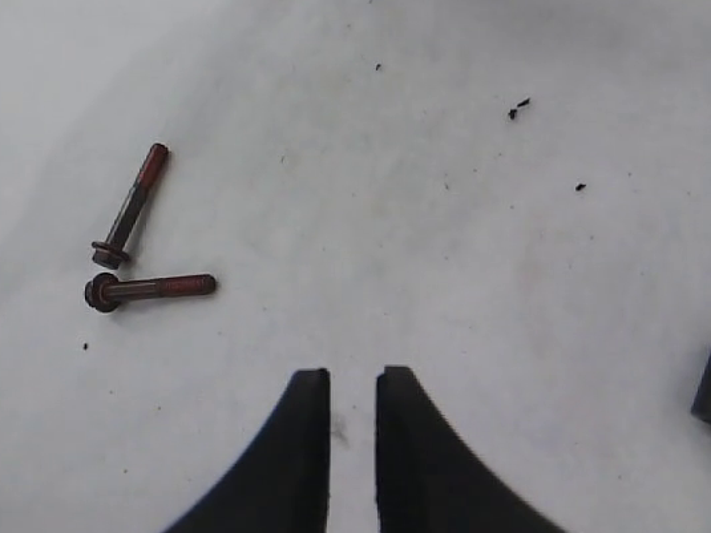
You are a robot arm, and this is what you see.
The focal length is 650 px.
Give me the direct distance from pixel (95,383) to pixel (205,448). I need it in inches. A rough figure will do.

3 inches

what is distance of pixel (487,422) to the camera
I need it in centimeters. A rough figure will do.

22 centimeters

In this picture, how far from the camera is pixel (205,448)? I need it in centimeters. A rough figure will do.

28 centimeters

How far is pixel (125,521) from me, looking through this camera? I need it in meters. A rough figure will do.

0.29 meters

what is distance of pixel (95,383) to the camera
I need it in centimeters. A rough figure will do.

33 centimeters

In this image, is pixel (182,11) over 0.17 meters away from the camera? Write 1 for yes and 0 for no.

1

